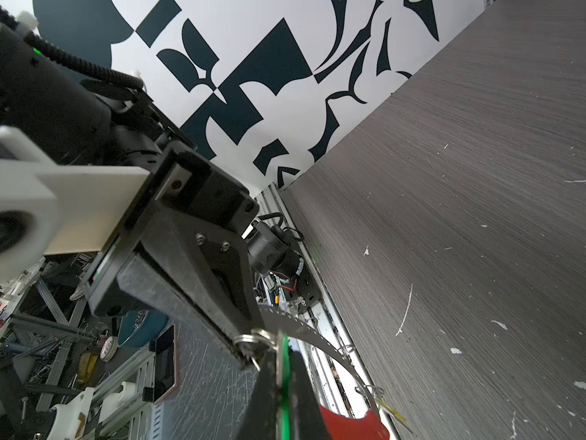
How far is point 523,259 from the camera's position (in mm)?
336

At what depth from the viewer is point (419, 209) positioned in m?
0.452

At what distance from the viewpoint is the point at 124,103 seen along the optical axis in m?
0.205

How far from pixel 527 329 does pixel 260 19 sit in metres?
0.678

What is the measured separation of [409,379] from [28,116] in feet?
1.454

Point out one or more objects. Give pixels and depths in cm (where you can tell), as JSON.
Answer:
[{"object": "keyring", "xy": [256, 339]}, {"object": "yellow-tagged key", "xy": [390, 411], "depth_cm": 31.5}]

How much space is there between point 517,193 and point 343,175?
0.316m

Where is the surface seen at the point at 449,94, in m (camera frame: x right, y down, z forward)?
(0.339, -0.255, 0.553)

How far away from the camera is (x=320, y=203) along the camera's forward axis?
0.602 metres

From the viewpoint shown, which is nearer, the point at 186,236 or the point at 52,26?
the point at 186,236

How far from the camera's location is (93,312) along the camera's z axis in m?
0.133

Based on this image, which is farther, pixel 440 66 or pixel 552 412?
pixel 440 66

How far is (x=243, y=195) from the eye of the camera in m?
0.171

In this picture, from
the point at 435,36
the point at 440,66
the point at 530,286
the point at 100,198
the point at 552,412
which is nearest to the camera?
the point at 100,198

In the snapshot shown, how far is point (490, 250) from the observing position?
360 millimetres

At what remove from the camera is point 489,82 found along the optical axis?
512mm

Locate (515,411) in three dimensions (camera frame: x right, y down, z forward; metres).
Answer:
(0.237, 0.192, 0.271)

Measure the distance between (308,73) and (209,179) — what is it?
1.949 feet
